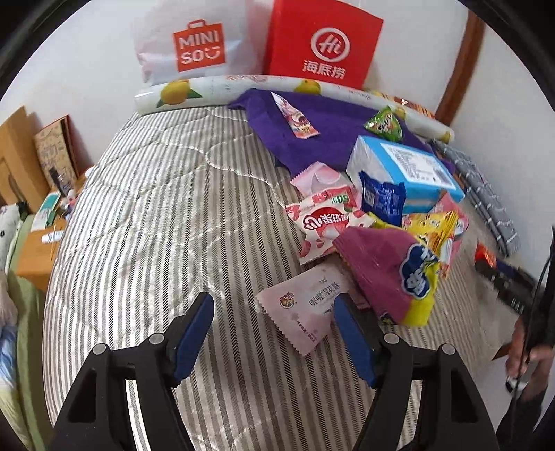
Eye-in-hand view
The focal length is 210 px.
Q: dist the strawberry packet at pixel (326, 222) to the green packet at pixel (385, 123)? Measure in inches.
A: about 12.2 inches
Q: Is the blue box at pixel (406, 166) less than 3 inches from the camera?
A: nope
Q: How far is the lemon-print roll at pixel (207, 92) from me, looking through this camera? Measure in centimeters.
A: about 29.9 centimeters
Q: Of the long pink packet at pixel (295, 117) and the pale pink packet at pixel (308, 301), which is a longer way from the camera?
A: the long pink packet
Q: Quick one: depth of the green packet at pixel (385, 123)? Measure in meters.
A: about 0.324 meters
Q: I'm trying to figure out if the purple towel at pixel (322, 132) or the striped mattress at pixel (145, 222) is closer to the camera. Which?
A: the striped mattress
